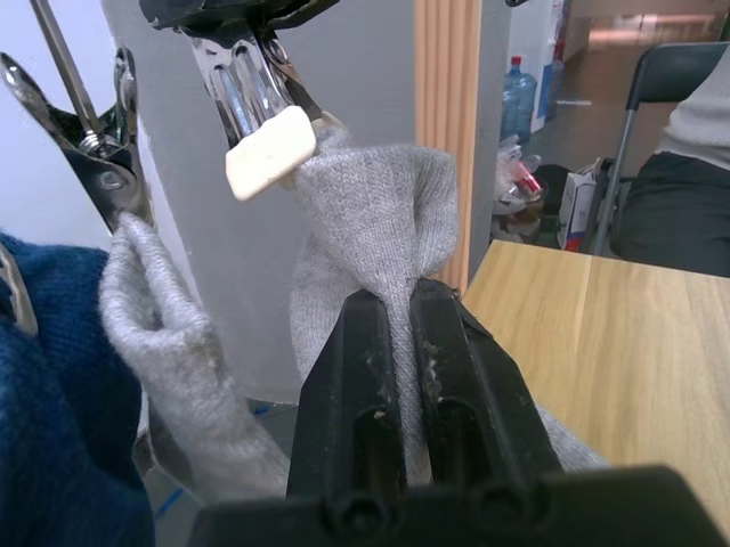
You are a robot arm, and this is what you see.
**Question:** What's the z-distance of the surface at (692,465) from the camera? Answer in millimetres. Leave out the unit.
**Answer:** 256

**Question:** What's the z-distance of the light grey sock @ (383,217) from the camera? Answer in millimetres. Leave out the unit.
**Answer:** 87

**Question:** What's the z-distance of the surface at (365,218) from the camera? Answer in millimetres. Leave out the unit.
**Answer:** 86

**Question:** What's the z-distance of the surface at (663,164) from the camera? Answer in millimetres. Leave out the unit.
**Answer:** 878

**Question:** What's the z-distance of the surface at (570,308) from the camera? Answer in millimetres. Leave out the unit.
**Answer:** 375

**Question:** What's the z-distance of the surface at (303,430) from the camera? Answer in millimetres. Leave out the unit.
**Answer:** 65

